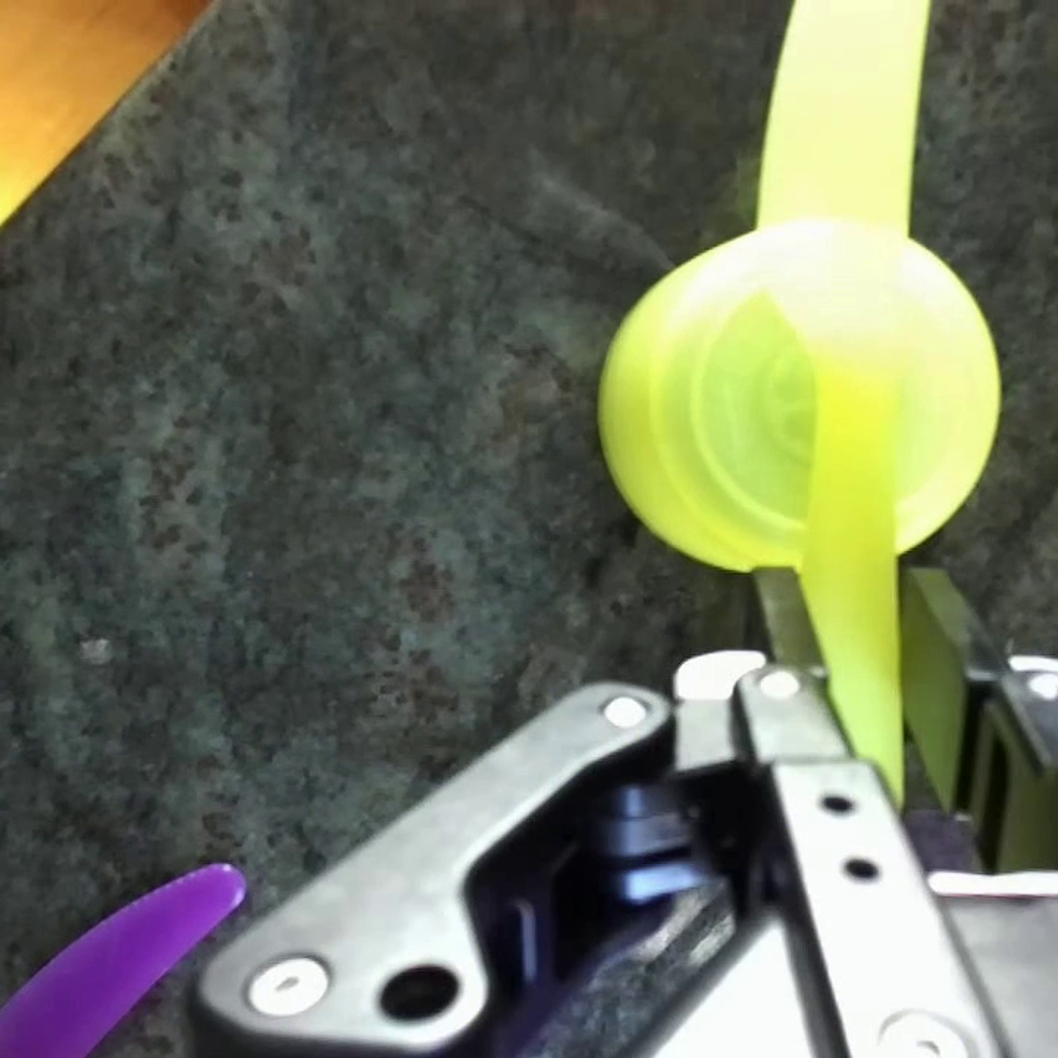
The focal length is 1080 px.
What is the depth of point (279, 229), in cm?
24.6
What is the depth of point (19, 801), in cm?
25.5
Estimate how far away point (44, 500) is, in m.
0.25
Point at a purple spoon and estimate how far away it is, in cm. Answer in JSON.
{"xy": [85, 989], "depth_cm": 25.6}
